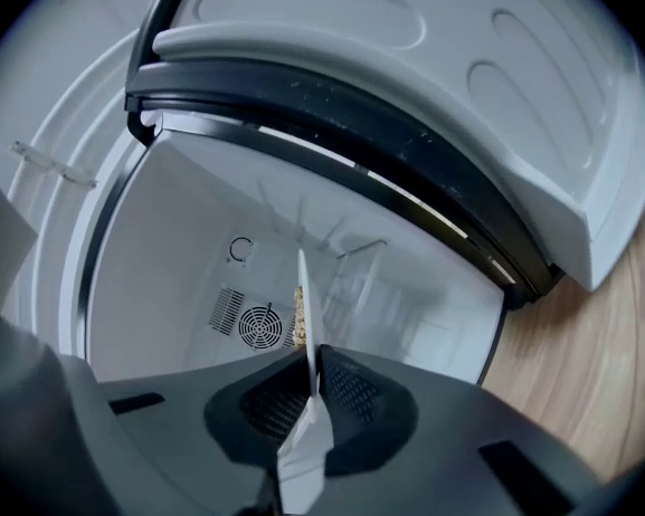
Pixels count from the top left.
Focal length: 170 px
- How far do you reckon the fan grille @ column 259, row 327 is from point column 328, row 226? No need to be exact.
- 23 cm.
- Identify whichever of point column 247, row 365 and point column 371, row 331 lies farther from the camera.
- Point column 371, row 331.
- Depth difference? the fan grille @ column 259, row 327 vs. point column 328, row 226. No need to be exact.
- 11 cm.
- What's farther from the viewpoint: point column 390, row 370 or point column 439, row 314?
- Point column 439, row 314.
